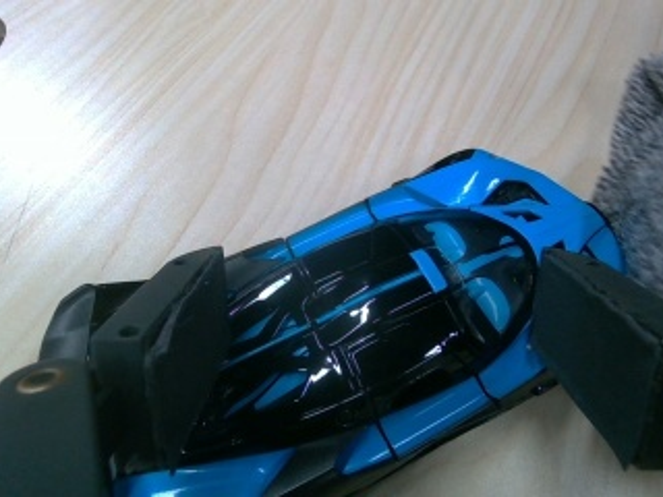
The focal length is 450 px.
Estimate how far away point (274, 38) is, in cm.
20.0
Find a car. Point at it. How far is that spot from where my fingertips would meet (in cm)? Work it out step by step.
Where the fingertips would meet: at (376, 278), depth: about 11.4 cm
Car: at (382, 357), depth: about 10.2 cm
Forward = object depth - fingertip depth = 10.2 - 11.4 = -1.2 cm
Right of the fingertips: about 0.0 cm
Down from the fingertips: about 1.7 cm
Total distance = sqrt(forward^2 + right^2 + down^2) = sqrt((-1.2)^2 + 0.0^2 + 1.7^2) = 2.1 cm
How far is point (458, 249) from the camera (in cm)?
11.5
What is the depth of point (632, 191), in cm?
13.3
